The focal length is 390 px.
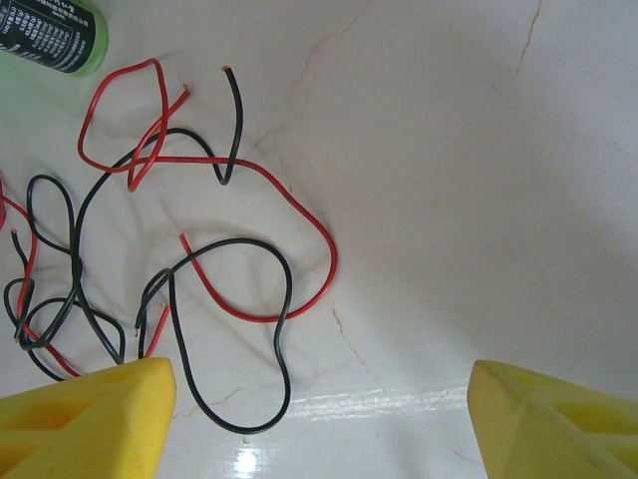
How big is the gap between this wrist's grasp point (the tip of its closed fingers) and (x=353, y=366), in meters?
0.12

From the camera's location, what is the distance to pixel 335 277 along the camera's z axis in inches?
8.25

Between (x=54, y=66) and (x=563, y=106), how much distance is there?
0.994 feet

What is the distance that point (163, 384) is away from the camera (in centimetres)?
8.9

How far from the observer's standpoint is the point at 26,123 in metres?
0.31

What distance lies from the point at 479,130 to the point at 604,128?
0.05 meters

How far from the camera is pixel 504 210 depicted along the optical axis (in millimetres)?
176

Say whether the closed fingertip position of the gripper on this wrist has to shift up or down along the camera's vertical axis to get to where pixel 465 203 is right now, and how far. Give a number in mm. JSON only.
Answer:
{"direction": "up", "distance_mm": 51}

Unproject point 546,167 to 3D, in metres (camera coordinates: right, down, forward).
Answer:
(0.100, -0.032, 0.169)

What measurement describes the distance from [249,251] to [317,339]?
0.210ft

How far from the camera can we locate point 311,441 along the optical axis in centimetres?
21.8

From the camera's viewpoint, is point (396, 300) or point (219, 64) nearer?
point (396, 300)

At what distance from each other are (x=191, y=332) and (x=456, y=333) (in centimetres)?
15.9

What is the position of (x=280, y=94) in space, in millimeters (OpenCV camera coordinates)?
(-20, -81, 219)

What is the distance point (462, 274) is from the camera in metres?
0.18

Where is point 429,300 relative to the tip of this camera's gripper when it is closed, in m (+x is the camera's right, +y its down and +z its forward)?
(0.053, -0.004, 0.097)

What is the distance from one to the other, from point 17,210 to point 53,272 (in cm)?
6.2

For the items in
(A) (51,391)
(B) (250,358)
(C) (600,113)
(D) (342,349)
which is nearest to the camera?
(A) (51,391)

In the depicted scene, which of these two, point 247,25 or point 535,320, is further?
point 247,25

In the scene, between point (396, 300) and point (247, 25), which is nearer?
point (396, 300)

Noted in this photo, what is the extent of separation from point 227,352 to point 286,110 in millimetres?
147

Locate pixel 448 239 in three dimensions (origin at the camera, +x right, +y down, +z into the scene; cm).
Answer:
(6.2, 0.0, 18.6)

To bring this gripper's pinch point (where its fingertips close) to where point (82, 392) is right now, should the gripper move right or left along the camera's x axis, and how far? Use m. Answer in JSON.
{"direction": "left", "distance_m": 0.046}

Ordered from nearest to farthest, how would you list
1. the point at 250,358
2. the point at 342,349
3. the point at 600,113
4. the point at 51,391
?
1. the point at 51,391
2. the point at 600,113
3. the point at 342,349
4. the point at 250,358

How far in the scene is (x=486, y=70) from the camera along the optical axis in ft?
0.58

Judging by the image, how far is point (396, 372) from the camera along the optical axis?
19.8 cm

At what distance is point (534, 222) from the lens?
0.17 meters
